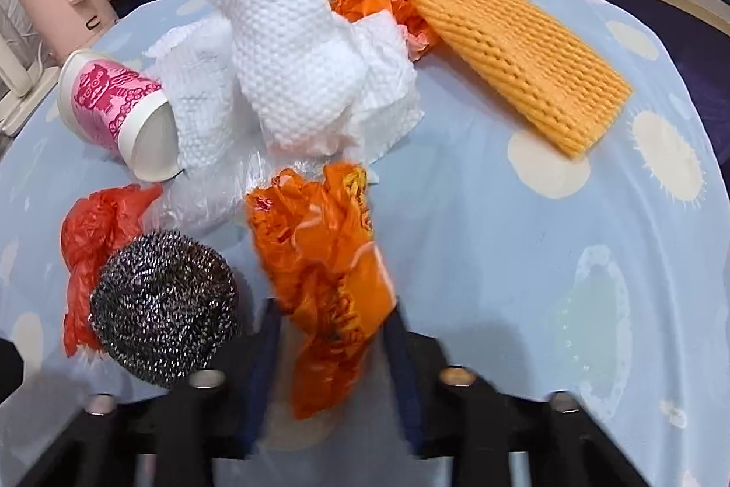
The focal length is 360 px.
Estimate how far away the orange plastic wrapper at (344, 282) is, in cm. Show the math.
Actual size ≈ 3.5 cm
Edge pixels: (276, 298), (387, 272)
Size in pixels = √((387 − 276)² + (298 − 272)²) = 114 px
Distance = focal length × actual size ÷ size in pixels = 360 × 3.5 ÷ 114 = 11.1 cm
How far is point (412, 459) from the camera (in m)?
0.11
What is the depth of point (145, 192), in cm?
16.7
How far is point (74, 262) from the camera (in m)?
0.14
